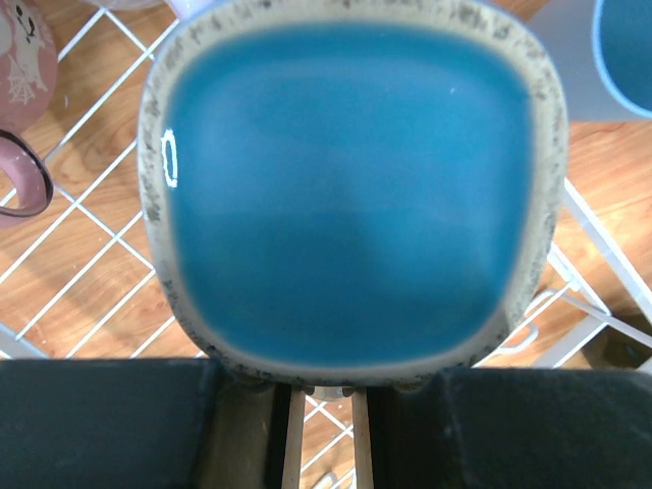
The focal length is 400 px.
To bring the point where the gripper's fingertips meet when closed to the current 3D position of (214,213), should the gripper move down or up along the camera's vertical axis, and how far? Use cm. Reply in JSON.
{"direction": "up", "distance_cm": 2.4}

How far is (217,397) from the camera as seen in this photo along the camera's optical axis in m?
0.033

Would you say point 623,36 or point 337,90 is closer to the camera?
point 337,90

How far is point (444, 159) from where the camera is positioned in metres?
0.062

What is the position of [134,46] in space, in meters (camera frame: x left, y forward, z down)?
(0.119, 0.237, -0.122)

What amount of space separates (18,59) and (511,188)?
0.205m

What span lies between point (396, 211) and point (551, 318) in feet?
0.971

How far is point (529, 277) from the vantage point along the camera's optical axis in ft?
0.211

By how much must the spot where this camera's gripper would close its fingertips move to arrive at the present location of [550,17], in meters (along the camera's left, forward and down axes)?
(-0.107, 0.042, -0.131)

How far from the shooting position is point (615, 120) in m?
0.188

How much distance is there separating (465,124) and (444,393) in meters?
0.043

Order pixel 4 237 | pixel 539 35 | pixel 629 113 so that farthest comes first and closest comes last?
pixel 4 237 > pixel 539 35 > pixel 629 113

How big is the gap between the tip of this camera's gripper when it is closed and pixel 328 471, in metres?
0.204

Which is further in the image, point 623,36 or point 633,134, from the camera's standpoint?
point 633,134

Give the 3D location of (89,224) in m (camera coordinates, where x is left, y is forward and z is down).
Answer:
(0.159, 0.257, -0.015)

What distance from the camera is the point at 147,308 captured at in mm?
273

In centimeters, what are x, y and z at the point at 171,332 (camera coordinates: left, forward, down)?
(11.3, 27.9, 5.9)

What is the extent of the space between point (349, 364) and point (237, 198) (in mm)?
33

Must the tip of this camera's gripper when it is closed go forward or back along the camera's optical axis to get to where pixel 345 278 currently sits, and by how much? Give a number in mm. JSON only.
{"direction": "back", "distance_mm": 85}

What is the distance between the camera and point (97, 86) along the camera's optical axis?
0.240 meters

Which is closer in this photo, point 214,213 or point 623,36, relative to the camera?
point 214,213

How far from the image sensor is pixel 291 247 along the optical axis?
63mm

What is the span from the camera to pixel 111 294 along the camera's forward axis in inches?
10.58

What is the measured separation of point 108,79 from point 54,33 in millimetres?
37

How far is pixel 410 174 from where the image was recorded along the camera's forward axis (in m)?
0.062

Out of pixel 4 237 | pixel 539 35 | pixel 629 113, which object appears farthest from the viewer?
pixel 4 237

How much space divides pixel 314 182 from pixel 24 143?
0.198 meters
